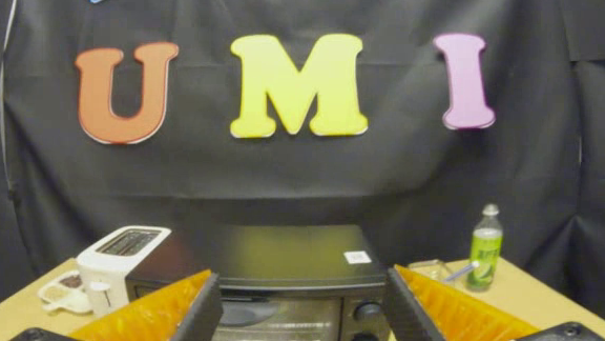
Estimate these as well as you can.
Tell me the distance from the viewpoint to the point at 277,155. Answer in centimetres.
84.2
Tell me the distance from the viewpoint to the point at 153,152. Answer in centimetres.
81.0
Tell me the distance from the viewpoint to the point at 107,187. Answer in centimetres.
79.4
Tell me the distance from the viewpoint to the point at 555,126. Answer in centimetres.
81.1
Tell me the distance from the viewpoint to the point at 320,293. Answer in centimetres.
35.6
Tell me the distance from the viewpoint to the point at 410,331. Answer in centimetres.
10.9
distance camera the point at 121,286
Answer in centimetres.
41.9
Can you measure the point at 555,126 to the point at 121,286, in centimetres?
115.8
